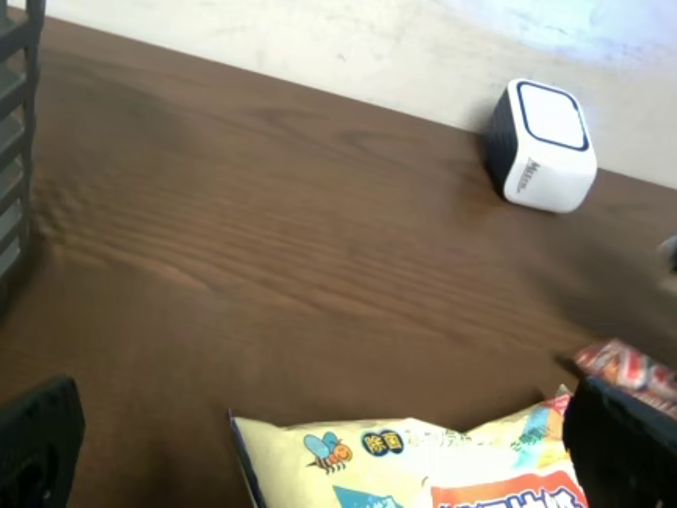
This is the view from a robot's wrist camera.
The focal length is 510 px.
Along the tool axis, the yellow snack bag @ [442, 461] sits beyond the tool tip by 0.08 m.
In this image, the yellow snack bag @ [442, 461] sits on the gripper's right.
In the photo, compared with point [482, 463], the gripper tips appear higher.
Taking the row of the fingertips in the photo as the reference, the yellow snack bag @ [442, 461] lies below it.
